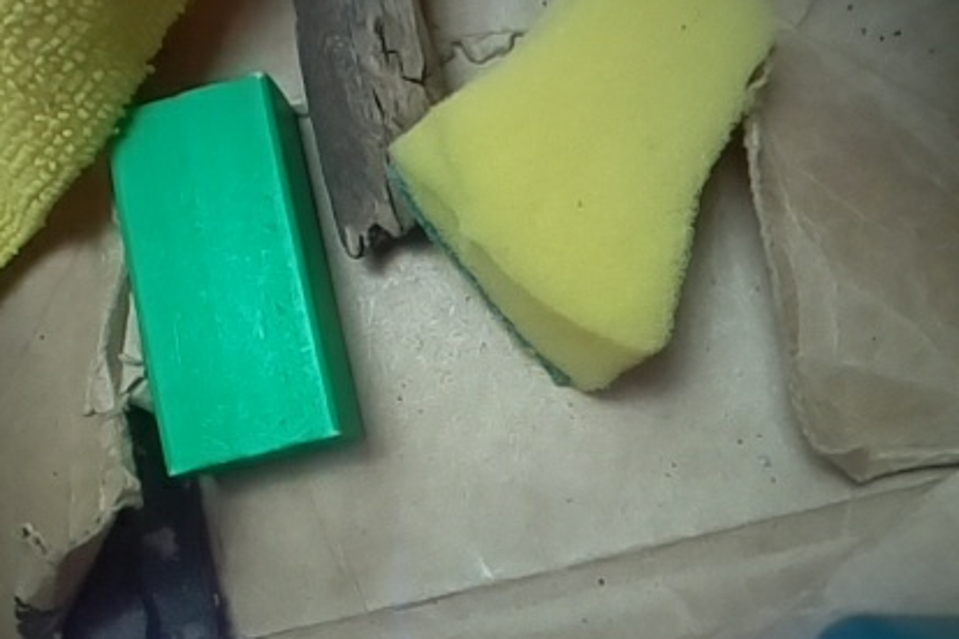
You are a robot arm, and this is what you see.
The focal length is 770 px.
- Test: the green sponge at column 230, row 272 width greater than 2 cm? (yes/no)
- Yes
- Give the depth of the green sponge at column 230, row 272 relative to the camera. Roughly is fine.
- Maybe 12 cm.
